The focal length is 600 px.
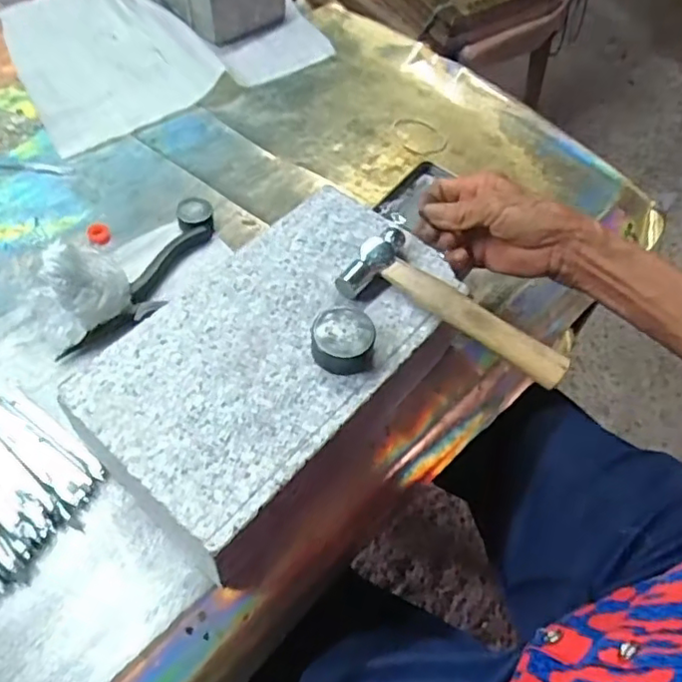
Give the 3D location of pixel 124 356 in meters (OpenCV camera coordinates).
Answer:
(-0.134, 0.010, 0.371)

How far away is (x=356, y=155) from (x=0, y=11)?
515mm

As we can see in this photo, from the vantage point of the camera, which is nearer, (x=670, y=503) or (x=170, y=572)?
(x=170, y=572)

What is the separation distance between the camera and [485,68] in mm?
1156

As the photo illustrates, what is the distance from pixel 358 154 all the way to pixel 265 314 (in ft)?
0.938

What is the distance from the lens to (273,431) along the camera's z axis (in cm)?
34.7

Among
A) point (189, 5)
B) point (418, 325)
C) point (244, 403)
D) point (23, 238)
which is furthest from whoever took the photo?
point (189, 5)

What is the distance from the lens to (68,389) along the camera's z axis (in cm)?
35.5

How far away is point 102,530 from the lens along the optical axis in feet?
1.272

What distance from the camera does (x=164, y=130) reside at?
619 mm

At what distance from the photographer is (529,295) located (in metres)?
0.498

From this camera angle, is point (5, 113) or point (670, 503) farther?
point (5, 113)

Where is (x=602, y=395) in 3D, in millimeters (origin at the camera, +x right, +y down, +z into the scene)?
(473, 98, 1088)

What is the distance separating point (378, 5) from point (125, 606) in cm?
121.9

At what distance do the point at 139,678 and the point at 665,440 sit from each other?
0.987 m

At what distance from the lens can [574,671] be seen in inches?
12.35

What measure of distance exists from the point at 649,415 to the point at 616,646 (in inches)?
34.86

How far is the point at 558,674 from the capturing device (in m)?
0.324

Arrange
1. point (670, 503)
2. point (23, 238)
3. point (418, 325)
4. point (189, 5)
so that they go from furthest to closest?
point (189, 5) > point (23, 238) > point (670, 503) > point (418, 325)

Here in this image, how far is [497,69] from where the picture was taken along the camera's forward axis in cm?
120.4

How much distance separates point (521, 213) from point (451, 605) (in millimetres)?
676

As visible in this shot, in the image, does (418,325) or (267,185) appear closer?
(418,325)

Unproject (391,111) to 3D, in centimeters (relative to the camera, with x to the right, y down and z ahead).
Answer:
(5.5, -25.0, 65.6)
